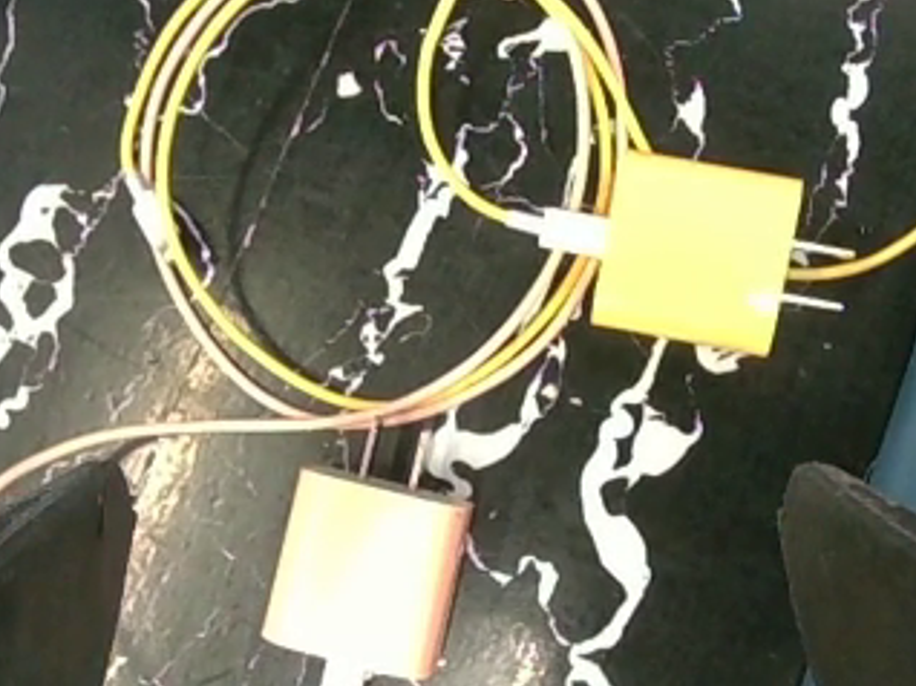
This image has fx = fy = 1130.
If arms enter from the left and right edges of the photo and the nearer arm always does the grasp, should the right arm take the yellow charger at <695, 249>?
Yes
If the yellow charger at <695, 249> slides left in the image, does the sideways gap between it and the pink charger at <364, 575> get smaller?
Yes
